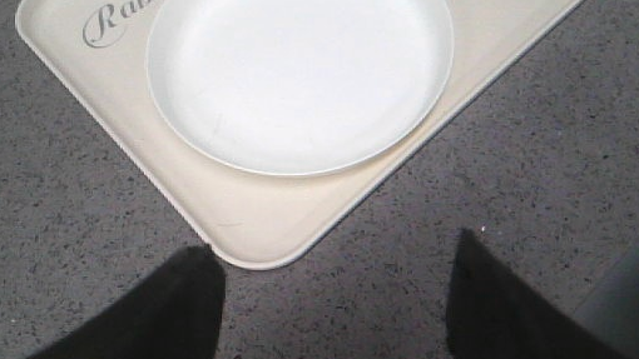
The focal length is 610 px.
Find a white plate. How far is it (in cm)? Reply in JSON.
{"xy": [300, 51], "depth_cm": 38.4}
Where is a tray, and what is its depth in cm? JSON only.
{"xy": [88, 15], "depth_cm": 41.4}
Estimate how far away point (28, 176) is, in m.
0.359
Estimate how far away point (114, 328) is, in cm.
8.5
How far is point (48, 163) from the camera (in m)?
0.363
